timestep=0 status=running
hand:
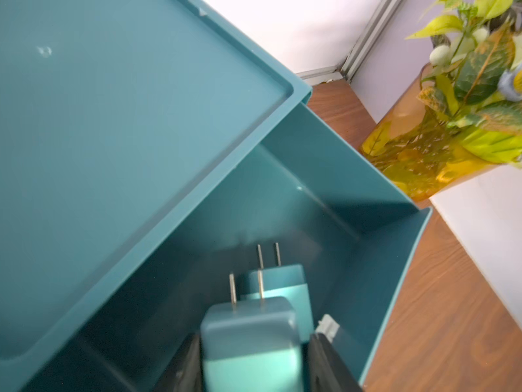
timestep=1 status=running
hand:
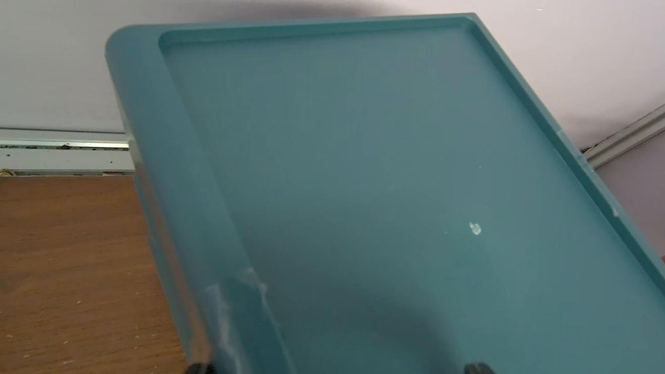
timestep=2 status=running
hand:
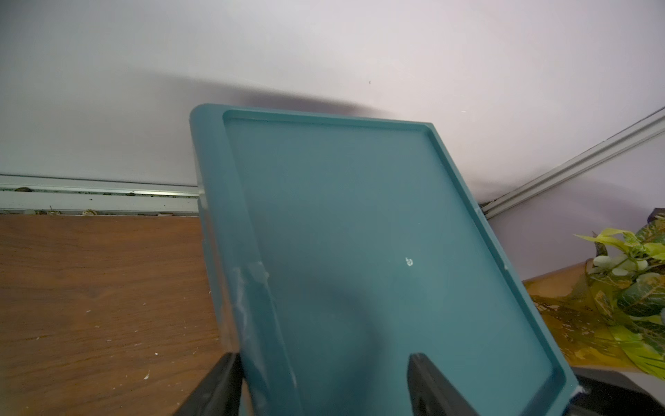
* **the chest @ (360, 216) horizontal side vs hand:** Right
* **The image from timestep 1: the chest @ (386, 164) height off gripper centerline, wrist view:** 30 millimeters up
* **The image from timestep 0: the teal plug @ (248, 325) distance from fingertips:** 18 millimeters
